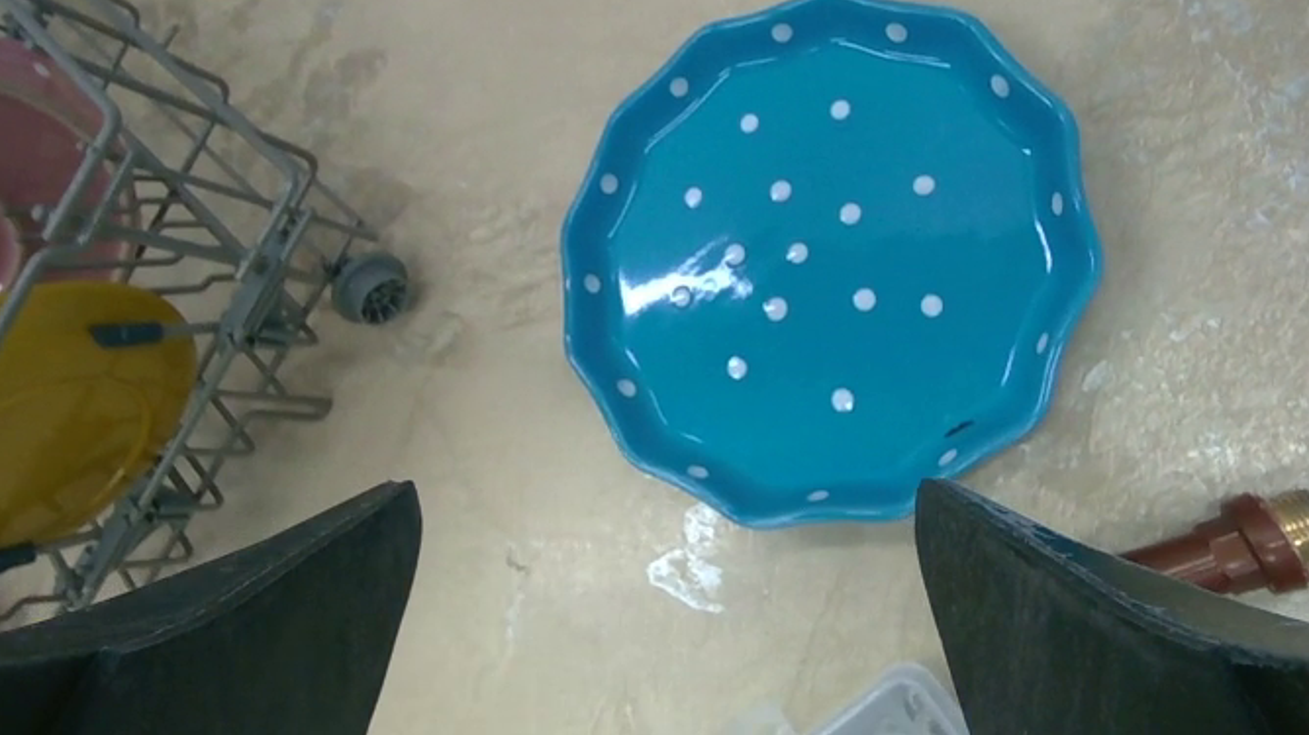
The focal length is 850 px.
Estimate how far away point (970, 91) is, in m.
0.30
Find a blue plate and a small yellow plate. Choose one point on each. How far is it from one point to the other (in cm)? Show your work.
Blue plate: at (833, 253), depth ≈ 31.4 cm
Small yellow plate: at (67, 426), depth ≈ 31.7 cm
Difference in the image plane ≈ 29.4 cm
Depth difference = 31.7 - 31.4 = 0.3 cm
Total distance = √(difference in the image plane² + depth difference²) = √(29.4² + 0.3²) = 29.4 cm
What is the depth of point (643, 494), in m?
0.34
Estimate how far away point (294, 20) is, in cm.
49.2
